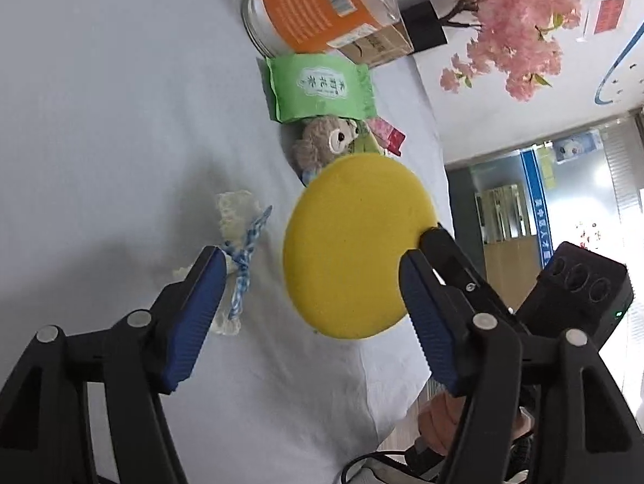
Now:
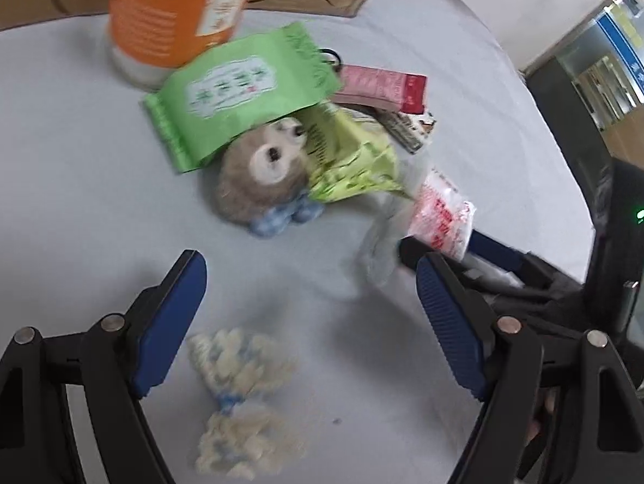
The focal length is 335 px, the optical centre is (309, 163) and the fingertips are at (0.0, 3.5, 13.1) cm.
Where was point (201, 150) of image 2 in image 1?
[295, 112]
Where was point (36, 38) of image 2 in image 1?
out of view
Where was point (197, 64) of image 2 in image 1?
[311, 58]
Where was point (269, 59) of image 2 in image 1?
[347, 80]
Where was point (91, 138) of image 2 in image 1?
[224, 61]
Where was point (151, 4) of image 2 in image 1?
[324, 10]
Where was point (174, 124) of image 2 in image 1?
[278, 86]
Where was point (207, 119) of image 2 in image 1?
[309, 96]
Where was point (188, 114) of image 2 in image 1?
[296, 86]
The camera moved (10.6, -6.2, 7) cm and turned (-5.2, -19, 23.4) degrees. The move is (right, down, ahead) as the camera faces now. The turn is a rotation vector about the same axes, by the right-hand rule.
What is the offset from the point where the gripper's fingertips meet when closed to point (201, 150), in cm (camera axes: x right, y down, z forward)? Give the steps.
Match in image 1: (295, 112)
Lens distortion: small
Without the rotation = (295, 112) rotated by (5.2, 19, -23.4) degrees = (379, 66)
Shift in x = 379 - 201 = 178 px
Pixels from centre = 379 - 309 = 70 px
Depth = (focal length · move right - pixels from centre · move ahead) / shift = (335 · 10.6 - 70 · 7) / 178 = (3551 - 490) / 178 = 3061 / 178 = 17.2 cm
Right of the camera ≈ -5.8 cm
Down from the camera ≈ -0.7 cm
From the fingertips = (right, down, depth) - fingertips = (-5.8, -0.7, 17.2) - (0.0, 3.5, 13.1) = (-5.8, -4.2, 4.1) cm
Between the fingers? no
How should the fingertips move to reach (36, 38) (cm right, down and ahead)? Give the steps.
Match in image 1: out of view, so can't triangulate
Estimated depth ≈ 15.9 cm
Right of the camera ≈ -18.6 cm
Down from the camera ≈ -8.5 cm
From the fingertips = (right, down, depth) - fingertips = (-18.6, -8.5, 15.9) - (0.0, 3.5, 13.1) = (-18.6, -12.0, 2.8) cm
Between the fingers? no
